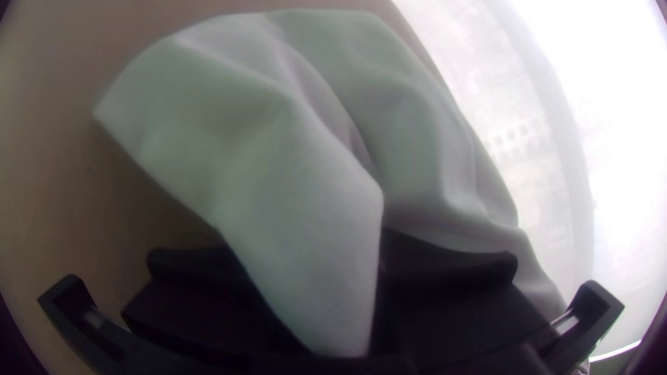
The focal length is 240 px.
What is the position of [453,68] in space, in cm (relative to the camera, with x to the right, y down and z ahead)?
(22.2, -17.0, 38.3)

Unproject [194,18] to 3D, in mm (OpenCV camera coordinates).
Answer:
(-91, -92, 116)

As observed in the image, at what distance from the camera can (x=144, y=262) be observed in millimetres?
70

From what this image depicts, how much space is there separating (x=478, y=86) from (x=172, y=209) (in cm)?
46.9

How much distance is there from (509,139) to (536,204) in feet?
0.48

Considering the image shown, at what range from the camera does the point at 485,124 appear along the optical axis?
1.243ft

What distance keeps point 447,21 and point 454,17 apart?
18mm

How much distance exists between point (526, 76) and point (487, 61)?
8.7cm

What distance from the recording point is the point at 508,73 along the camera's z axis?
0.33 m

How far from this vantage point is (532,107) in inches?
12.67

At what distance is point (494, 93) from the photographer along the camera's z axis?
0.35m

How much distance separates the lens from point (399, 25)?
0.28 meters

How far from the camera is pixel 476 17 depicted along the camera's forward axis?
332 millimetres

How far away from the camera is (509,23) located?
1.004 feet
